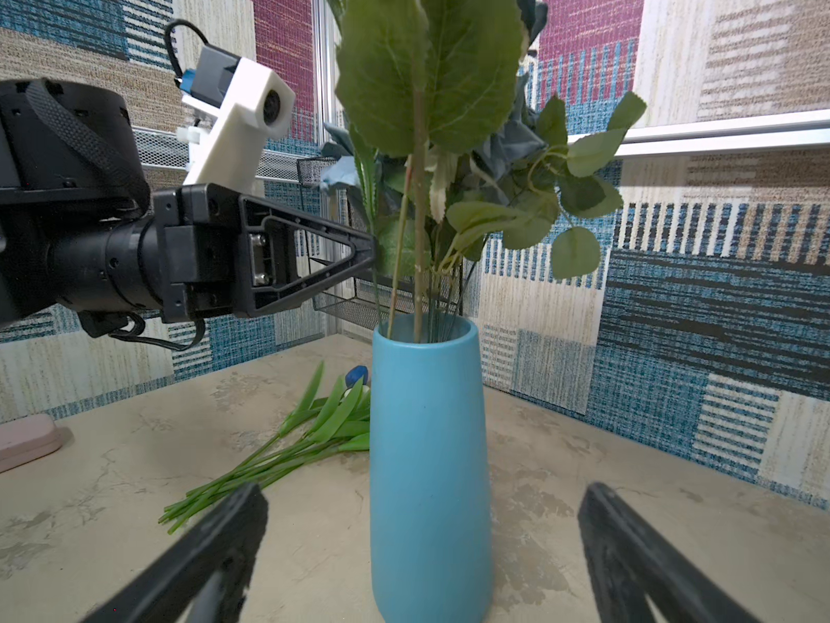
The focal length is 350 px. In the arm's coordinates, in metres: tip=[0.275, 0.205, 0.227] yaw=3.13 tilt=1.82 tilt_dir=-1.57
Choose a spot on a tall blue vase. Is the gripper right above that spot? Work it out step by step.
Tall blue vase: pixel (429, 458)
Where the gripper would land: below the image
Error right in the image: about 0.009 m
Error up in the image: about 0.117 m
Image right, in the arm's axes = (cos(yaw), sin(yaw)) = (cos(3.13), sin(3.13)) = (-1.000, 0.012)
Image up, in the arm's axes = (-sin(yaw), cos(yaw)) = (-0.012, -1.000)
Move = error right * image right + error up * image up = 0.009 * (-1.000, 0.012) + 0.117 * (-0.012, -1.000) = (-0.010, -0.117) m
New position = tip + move = (0.275, 0.205) + (-0.010, -0.117) = (0.265, 0.088) m
Distance to move = sqrt((-0.010)^2 + (-0.117)^2) = 0.117 m
Lined up (within 0.02 m)? 0.117 >= 0.02, so no
